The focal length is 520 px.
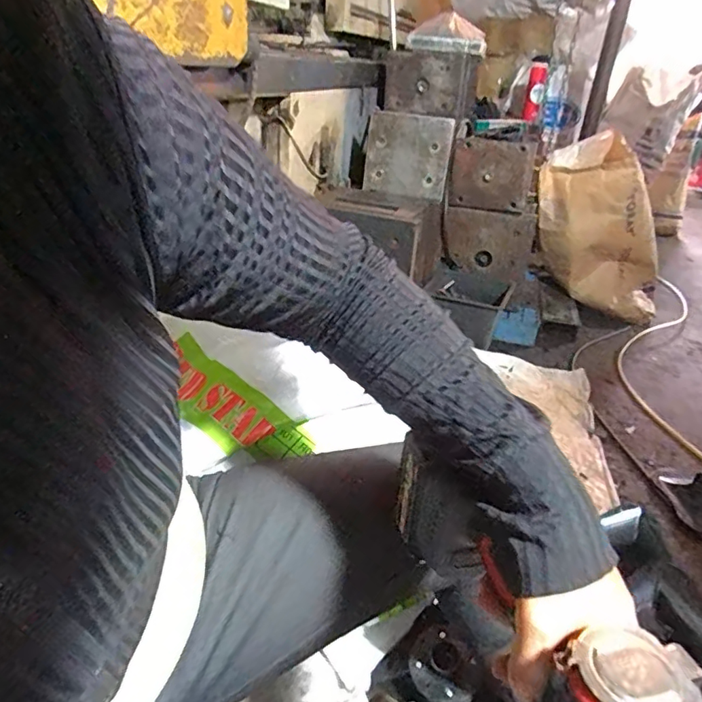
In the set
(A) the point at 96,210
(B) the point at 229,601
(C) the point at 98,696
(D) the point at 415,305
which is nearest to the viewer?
(A) the point at 96,210

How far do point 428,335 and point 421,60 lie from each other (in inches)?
71.11

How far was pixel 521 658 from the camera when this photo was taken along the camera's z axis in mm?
280

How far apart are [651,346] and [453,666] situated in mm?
1537

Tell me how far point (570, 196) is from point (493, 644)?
5.384 ft

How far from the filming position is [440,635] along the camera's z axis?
2.413ft

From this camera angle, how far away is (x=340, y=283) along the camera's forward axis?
363 millimetres

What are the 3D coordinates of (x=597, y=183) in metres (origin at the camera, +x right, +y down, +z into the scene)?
(0.813, -0.553, 1.724)

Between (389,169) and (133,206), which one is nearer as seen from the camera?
(133,206)

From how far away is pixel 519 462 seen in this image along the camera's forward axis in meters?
0.307

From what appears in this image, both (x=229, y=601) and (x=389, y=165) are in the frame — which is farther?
(x=389, y=165)

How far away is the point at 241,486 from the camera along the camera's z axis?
509mm

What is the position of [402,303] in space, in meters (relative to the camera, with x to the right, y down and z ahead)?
(0.036, -0.033, 0.370)

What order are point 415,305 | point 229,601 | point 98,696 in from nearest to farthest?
point 98,696 → point 415,305 → point 229,601

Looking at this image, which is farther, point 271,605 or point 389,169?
point 389,169

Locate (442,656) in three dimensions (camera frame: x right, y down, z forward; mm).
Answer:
(124, 412, 703)

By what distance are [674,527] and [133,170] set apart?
3.991 ft

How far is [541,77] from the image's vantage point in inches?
85.05

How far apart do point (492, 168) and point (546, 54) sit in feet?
3.727

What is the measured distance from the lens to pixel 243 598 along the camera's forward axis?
1.489 ft

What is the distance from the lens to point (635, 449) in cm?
128.6

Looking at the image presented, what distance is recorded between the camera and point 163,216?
224mm

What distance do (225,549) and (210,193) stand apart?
34.6cm
